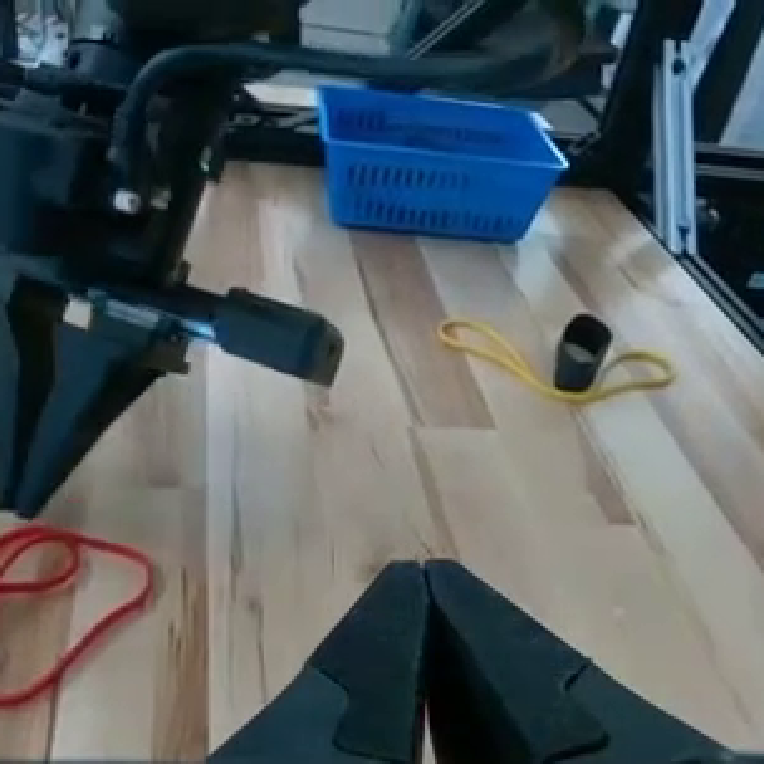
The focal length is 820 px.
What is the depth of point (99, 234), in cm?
24.3
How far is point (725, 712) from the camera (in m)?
0.272
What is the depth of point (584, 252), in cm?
54.1
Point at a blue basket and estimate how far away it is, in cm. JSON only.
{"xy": [446, 167], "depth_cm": 48.8}
